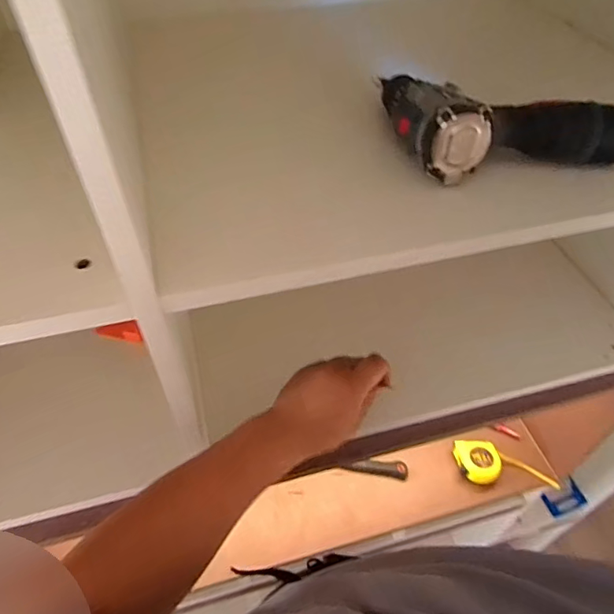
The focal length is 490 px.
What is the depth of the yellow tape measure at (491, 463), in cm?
91.2
